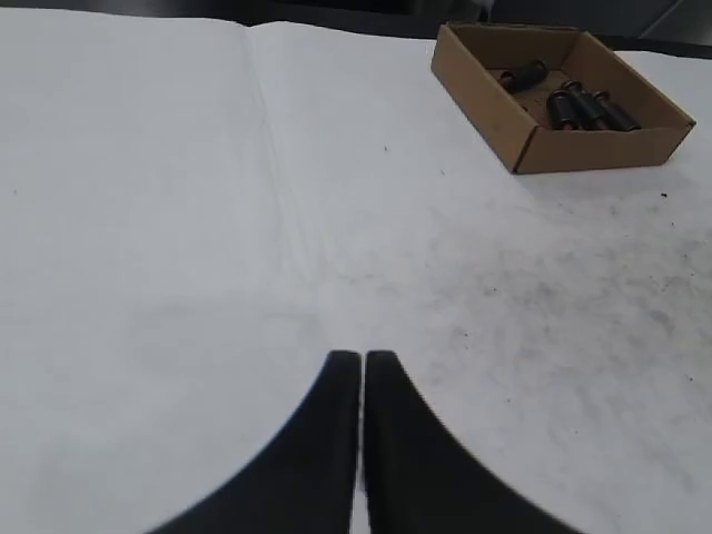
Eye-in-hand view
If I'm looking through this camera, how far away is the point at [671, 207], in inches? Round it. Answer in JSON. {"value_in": 16}
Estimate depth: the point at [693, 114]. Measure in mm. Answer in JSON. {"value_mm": 522}
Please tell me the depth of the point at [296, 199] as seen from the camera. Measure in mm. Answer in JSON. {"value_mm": 324}
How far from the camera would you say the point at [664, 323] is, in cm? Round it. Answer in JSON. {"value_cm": 31}
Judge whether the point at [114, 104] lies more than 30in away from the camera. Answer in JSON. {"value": false}
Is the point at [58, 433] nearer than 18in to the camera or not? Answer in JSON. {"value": true}
